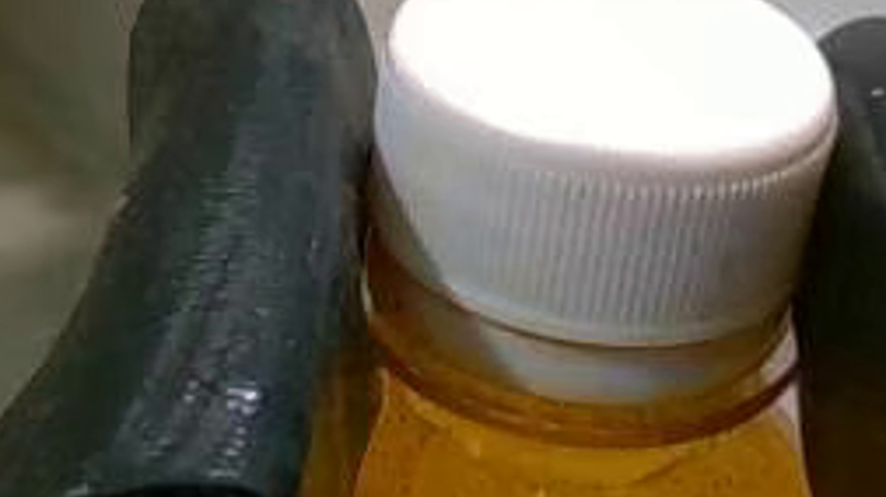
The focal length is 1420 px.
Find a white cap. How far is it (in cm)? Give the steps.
Position in the image: (607, 127)
Endpoints: (375, 143), (811, 210)
Size in the image = sqrt((811 - 375)^2 + (210 - 143)^2) = 441 px
Actual size: about 2.5 cm
Depth = focal length * actual size / size in the image = 1420 * 2.5 / 441 = 8.0 cm
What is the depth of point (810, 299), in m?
0.09
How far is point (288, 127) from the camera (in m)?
0.07
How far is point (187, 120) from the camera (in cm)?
7.6
